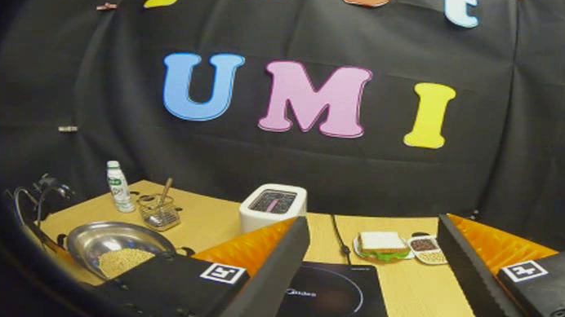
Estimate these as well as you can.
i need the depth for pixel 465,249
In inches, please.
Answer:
Estimated at 3.1 in.
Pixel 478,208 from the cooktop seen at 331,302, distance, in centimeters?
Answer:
About 78.8 cm, straight-line.
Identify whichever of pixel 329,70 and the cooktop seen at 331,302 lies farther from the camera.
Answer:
I think pixel 329,70.
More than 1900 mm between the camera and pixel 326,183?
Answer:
no
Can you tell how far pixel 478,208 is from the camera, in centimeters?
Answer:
Around 72.9 cm.
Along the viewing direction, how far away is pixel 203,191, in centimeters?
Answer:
It's about 96.0 cm away.
